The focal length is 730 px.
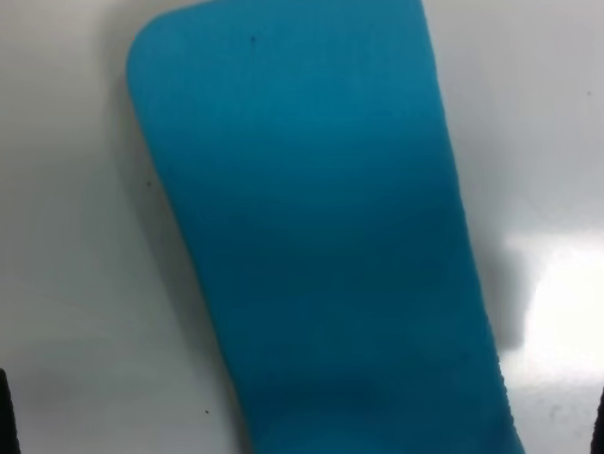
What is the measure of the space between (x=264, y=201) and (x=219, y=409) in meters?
0.050

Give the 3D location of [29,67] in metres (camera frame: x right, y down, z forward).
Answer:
(-0.054, -0.031, 0.145)

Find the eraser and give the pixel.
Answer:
[324, 264]

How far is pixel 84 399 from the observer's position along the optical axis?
0.155m

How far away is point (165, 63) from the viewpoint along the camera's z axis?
0.448 ft

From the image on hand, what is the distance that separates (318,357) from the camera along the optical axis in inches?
5.76

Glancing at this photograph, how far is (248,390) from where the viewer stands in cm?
14.7

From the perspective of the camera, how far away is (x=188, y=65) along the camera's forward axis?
0.449 ft

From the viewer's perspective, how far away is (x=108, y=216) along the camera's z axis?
0.150 metres

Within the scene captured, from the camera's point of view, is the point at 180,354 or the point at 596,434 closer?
the point at 596,434

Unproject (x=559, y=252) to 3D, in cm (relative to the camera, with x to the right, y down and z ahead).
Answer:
(5.6, 0.6, 16.1)

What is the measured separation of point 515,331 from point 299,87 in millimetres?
73

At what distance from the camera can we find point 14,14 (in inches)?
5.65

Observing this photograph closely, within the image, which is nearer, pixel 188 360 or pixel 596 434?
pixel 596 434

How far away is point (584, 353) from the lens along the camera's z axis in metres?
0.165

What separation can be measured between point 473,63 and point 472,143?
0.016 metres
